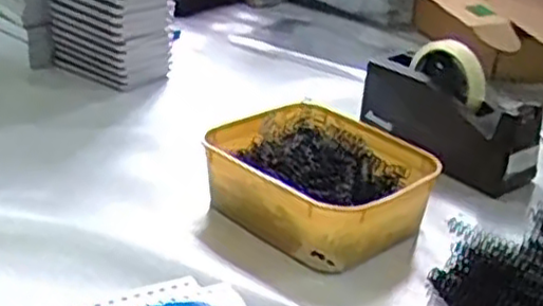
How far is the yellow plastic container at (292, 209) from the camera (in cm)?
71.4
